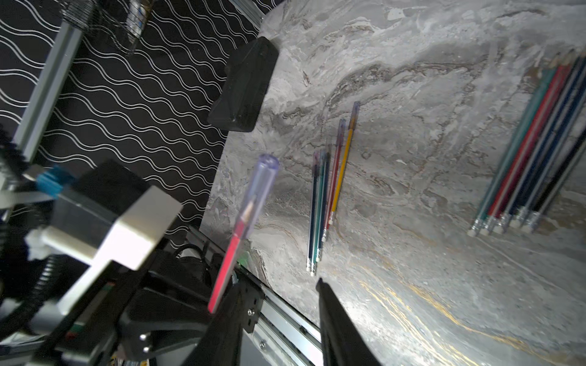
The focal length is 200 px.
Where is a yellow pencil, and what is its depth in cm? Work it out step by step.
Position in the image: (357, 103)
Edge pixels: (331, 224), (357, 101)
Apparent size = √((357 - 331)² + (224 - 101)²) = 126 px
Real size ≈ 19.5 cm
Depth = focal length · real size / apparent size = 200 · 19.5 / 126 = 31.0 cm
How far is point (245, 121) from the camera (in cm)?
53.6
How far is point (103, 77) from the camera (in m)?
0.495
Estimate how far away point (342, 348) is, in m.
0.058
